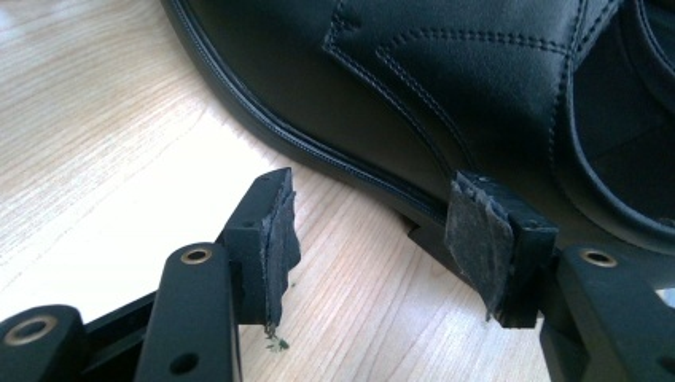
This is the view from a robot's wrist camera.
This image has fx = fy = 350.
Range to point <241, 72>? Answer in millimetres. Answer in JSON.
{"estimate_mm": 149}
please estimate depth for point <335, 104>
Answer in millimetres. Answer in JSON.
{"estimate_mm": 132}
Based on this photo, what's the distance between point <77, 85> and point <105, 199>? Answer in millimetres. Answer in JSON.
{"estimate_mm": 53}
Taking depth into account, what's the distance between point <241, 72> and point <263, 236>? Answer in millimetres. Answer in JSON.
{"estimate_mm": 100}
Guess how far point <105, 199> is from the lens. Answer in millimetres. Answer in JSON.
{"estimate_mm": 132}
